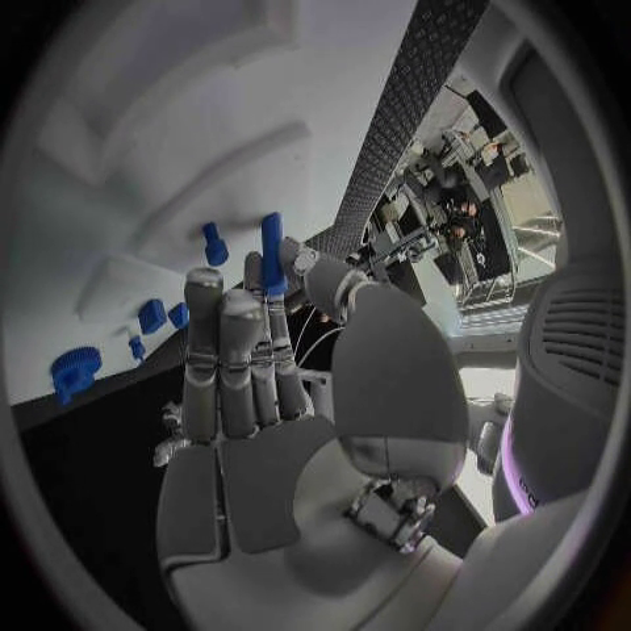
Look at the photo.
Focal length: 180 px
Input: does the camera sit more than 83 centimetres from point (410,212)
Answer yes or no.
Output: yes
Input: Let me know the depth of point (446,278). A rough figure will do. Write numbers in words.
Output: two hundred fifty-three centimetres
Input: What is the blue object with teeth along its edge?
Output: A gear
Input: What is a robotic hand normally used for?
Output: It is used for grasping and handling objects.
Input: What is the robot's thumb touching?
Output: A long blue piece
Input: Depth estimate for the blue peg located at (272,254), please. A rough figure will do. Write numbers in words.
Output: twelve centimetres
